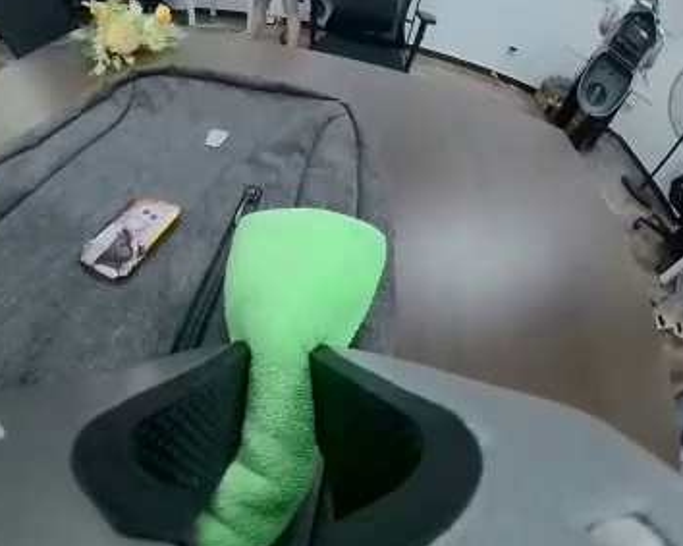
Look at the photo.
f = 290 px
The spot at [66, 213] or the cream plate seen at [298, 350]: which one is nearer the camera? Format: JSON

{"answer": null}

Judging by depth only, is the cloth seen at [292, 282] nearer to the viewer than the spot at [365, 80]? Format: JSON

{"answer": true}

